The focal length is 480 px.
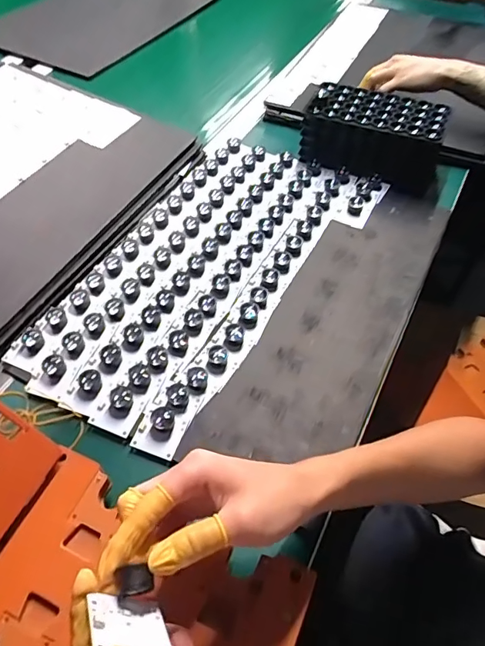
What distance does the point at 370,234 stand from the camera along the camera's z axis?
62.9 cm

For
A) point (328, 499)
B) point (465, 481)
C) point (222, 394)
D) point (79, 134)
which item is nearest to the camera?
point (328, 499)

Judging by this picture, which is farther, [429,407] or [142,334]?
[429,407]

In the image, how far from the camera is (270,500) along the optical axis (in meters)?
0.31

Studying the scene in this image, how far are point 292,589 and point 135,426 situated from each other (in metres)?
0.20

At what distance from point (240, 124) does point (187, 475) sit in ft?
2.28

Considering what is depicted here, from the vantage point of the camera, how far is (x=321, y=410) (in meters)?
0.48

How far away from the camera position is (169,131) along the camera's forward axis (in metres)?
0.73

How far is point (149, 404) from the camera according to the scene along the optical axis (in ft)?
1.58

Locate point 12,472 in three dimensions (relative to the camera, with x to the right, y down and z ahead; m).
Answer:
(-0.185, 0.120, 0.386)

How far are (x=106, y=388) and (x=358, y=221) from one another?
0.39 metres

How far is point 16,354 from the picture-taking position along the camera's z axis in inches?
20.37

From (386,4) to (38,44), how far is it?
3.311ft

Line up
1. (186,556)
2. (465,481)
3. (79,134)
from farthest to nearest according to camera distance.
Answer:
(79,134)
(465,481)
(186,556)

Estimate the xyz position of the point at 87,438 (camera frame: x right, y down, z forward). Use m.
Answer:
(-0.151, 0.113, 0.469)

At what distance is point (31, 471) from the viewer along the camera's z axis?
396 millimetres

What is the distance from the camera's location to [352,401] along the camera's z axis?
48.5 centimetres

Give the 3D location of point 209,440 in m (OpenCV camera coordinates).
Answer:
(-0.031, 0.110, 0.450)

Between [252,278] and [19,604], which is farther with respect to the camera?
[252,278]

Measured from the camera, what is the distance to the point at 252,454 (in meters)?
0.45

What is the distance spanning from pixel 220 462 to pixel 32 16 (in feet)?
4.98

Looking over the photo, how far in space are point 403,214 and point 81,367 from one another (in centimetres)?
45.5
